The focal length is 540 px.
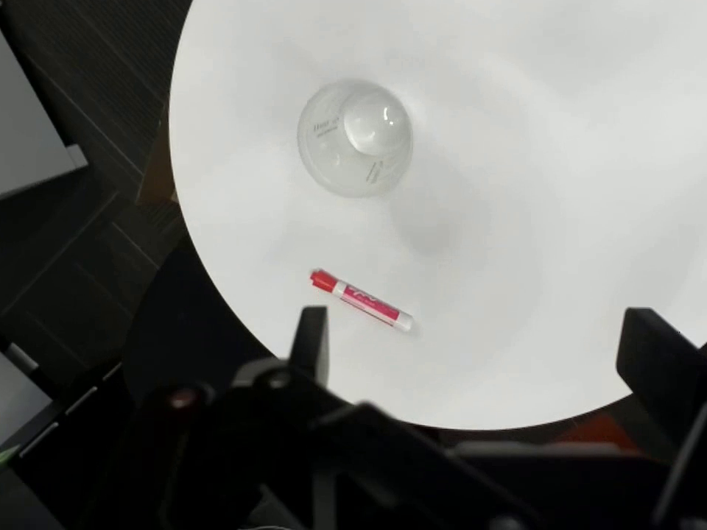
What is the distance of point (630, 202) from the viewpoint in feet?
1.658

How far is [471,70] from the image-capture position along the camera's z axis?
490mm

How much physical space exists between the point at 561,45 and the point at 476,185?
0.142 m

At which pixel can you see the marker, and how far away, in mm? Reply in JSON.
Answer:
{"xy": [366, 303], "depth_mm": 577}

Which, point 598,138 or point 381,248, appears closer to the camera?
point 598,138

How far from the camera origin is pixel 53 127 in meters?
1.311

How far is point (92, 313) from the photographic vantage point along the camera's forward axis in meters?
1.531

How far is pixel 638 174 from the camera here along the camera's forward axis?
0.495 metres

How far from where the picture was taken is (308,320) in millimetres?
146

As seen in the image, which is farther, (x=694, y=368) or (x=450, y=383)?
(x=450, y=383)

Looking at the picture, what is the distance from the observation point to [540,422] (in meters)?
0.605

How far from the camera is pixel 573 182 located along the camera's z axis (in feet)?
1.668

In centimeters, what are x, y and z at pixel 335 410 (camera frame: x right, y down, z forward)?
(-0.3, 2.6, 9.8)

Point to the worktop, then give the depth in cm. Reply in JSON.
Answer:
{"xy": [595, 148], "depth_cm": 49.5}

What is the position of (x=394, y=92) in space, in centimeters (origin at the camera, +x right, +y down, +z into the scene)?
(3.9, -16.3, 51.0)

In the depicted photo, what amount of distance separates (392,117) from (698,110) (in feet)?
0.889

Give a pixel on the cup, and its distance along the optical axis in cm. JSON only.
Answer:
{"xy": [354, 140], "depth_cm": 52.5}

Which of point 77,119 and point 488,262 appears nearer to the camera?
point 488,262

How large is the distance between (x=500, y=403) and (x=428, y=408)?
82mm

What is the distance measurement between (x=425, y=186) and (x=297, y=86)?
15.8 centimetres
